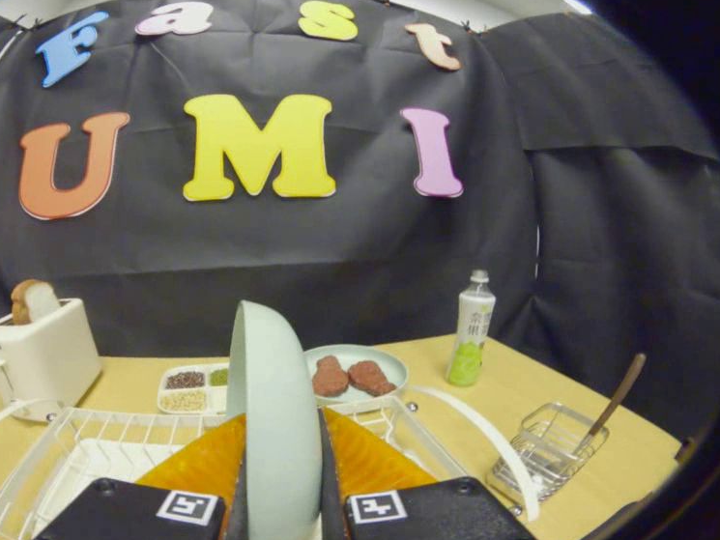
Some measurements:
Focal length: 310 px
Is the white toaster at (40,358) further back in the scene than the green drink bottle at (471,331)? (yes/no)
no
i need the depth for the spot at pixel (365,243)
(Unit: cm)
76.3cm
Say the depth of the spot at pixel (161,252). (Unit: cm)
57.1cm
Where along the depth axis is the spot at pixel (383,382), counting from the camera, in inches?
19.2in
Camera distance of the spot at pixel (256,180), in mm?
651mm
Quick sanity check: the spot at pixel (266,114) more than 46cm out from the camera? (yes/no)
yes
